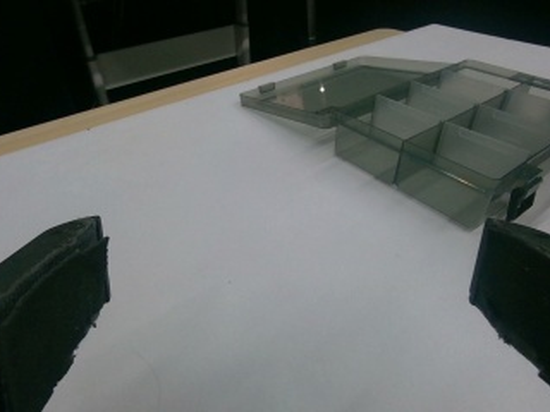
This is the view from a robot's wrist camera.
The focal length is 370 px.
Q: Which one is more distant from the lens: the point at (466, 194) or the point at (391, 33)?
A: the point at (391, 33)
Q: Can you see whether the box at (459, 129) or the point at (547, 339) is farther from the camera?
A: the box at (459, 129)
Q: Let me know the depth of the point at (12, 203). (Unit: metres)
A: 0.278 m
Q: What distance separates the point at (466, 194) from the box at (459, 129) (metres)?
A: 0.057 m
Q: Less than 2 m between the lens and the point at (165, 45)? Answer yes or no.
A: yes
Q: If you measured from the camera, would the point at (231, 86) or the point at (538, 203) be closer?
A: the point at (538, 203)
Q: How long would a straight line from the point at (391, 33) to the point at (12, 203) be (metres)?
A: 0.582 m
